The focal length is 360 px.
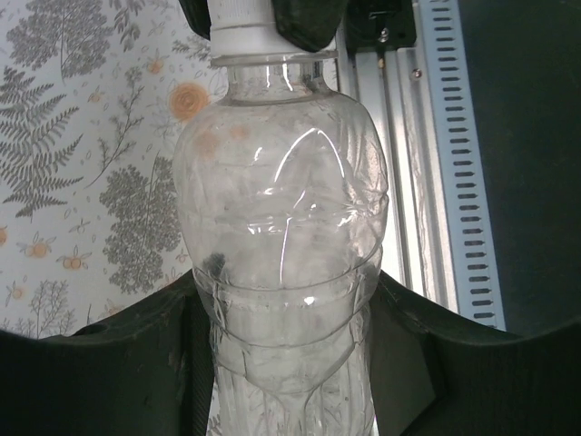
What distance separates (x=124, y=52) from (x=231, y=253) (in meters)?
0.355

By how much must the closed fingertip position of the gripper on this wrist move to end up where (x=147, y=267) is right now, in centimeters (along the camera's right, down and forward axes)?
(-13.0, 2.6, 17.7)

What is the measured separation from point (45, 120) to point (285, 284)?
0.370 m

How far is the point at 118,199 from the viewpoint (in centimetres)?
33.6

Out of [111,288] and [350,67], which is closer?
[111,288]

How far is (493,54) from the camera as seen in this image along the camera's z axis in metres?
0.360

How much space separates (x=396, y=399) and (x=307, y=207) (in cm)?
5.1

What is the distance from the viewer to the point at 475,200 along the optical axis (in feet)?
1.103

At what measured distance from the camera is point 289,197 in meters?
0.089

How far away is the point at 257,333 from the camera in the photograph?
9.4cm

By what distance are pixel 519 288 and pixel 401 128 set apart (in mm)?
185

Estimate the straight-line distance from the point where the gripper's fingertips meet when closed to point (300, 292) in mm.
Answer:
60

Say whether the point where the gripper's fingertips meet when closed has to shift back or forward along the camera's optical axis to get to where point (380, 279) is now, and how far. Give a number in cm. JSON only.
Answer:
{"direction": "back", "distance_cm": 3.6}

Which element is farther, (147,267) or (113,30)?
(113,30)

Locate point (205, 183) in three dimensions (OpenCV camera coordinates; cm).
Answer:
(-2.2, -1.0, 9.5)

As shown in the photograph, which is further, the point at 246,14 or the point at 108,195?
the point at 108,195

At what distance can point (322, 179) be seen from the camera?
0.298 ft

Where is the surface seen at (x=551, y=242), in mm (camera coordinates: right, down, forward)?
(248, 23, 330)

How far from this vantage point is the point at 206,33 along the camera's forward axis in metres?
0.094

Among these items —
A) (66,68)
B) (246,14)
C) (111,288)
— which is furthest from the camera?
(66,68)

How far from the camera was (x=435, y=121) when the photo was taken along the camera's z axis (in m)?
0.348

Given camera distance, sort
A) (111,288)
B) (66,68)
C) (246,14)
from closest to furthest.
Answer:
(246,14), (111,288), (66,68)

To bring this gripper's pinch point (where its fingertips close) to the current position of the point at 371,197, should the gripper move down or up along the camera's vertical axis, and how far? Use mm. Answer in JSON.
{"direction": "up", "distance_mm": 25}

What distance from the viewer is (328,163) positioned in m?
0.091

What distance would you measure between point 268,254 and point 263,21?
2.20 inches

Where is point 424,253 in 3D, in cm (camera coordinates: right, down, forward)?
(12.7, 3.2, 32.8)

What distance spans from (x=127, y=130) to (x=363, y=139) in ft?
1.024
